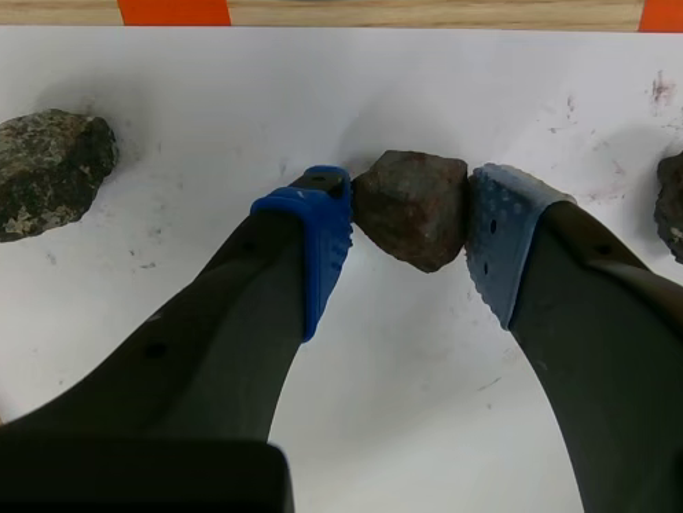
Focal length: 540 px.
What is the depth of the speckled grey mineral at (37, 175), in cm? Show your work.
Actual size ≈ 2.2 cm
Endpoints: (23, 115), (51, 229)
Size in the image = √((51 - 23)² + (229 - 115)²) = 117 px
Distance = focal length · actual size / size in the image = 540 · 2.2 / 117 = 10.2 cm
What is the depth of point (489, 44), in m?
0.108
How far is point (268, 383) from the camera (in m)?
0.105
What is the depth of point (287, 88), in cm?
11.0
